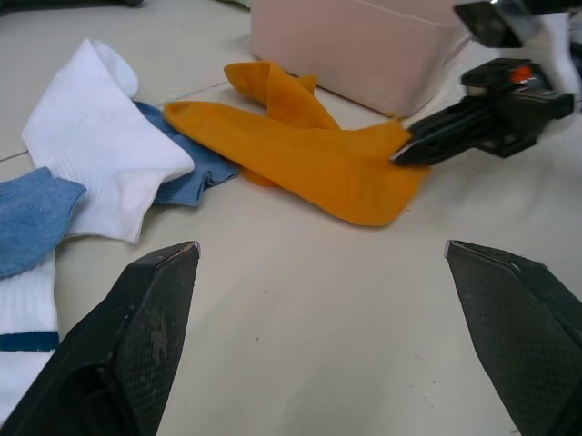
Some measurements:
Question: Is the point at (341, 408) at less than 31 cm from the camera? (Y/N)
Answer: Y

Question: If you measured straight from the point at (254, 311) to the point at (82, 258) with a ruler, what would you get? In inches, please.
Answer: around 4.1 in

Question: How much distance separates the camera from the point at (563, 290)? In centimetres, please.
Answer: around 6.7 cm

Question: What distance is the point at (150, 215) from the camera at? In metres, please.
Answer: around 0.236 m

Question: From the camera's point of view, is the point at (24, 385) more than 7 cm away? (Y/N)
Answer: Y

